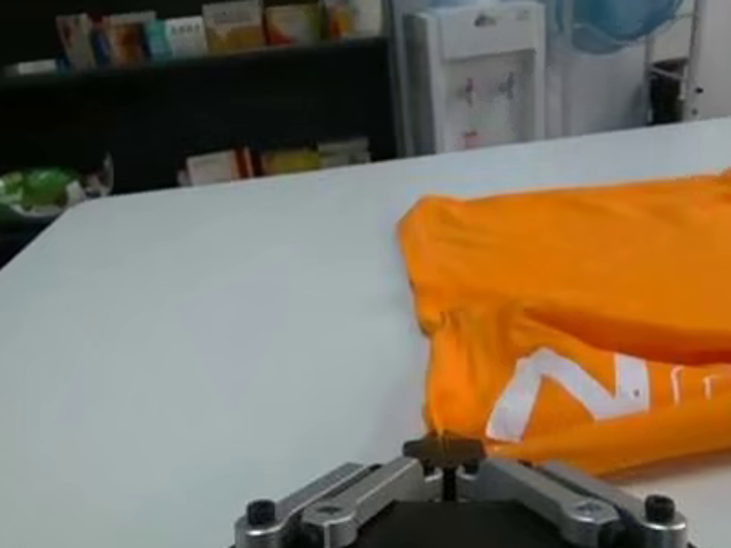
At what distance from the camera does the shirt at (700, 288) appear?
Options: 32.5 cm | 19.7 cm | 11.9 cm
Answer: 32.5 cm
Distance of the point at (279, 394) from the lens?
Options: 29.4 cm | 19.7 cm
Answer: 29.4 cm
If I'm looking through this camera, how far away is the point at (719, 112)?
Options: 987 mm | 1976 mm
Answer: 1976 mm
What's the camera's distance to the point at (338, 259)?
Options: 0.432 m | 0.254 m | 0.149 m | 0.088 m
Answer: 0.432 m
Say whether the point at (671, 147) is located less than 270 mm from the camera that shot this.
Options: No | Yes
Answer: No
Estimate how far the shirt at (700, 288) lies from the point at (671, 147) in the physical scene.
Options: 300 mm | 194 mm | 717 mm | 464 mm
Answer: 300 mm
